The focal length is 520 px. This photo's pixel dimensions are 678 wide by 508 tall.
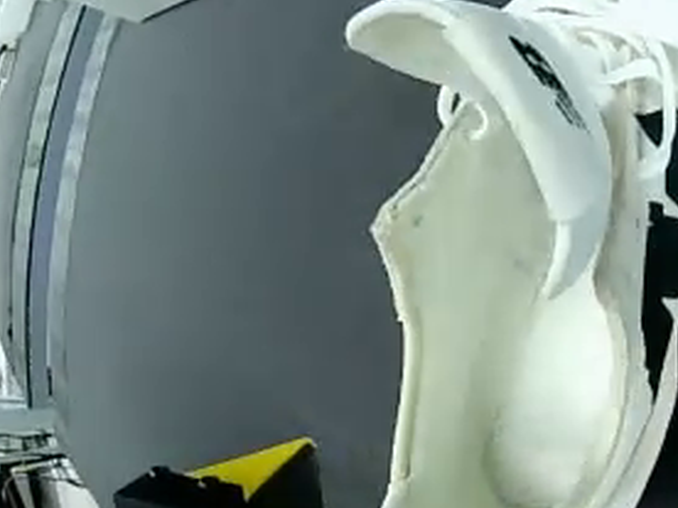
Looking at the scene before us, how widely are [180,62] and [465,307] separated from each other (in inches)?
17.66

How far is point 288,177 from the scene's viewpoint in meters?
0.35

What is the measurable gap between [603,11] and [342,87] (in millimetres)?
207

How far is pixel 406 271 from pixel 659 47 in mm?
99

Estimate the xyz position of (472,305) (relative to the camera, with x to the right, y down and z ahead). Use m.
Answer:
(0.041, 0.016, 0.153)

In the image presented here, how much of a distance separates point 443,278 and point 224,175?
0.29 m

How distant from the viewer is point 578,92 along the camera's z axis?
93 mm

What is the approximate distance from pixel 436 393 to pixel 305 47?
0.28 metres

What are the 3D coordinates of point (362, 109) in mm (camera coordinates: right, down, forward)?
(11, -87, 306)

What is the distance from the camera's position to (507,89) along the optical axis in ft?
0.23

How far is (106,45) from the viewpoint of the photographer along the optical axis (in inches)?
27.27

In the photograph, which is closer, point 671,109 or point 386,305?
point 671,109

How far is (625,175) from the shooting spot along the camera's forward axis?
114 millimetres

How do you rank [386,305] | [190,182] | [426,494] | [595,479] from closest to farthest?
[595,479]
[426,494]
[386,305]
[190,182]

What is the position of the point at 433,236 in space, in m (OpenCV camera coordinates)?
(0.027, -0.005, 0.143)

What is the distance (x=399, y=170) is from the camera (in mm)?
283

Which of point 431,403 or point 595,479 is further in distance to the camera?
point 431,403

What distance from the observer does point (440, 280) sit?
5.89 inches

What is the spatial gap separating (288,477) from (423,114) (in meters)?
0.22

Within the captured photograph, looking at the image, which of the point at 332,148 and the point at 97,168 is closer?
the point at 332,148

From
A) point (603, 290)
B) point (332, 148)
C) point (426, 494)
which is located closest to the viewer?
point (603, 290)

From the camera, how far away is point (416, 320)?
0.506 ft

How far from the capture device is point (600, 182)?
0.08 meters
